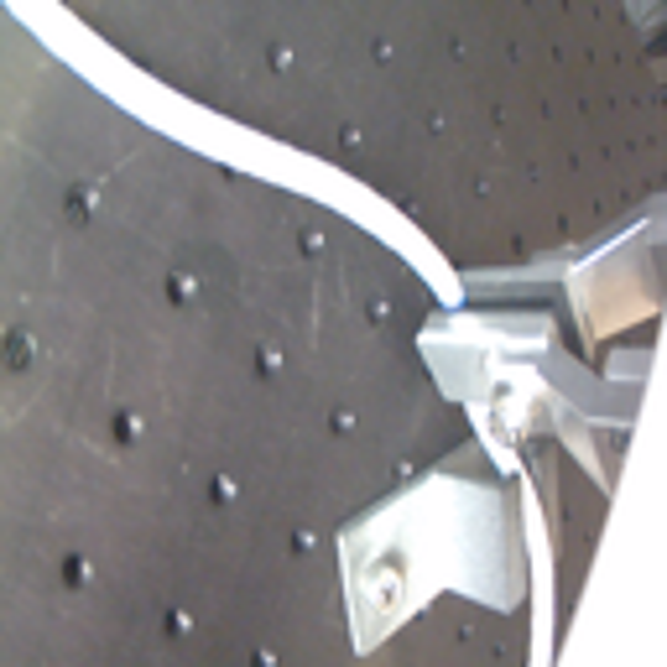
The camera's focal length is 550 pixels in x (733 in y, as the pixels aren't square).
camera range to the surface at (263, 455) ... 12cm
estimated depth of the bracket near (435, 560) ... 15cm
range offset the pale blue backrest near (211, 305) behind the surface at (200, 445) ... Not visible
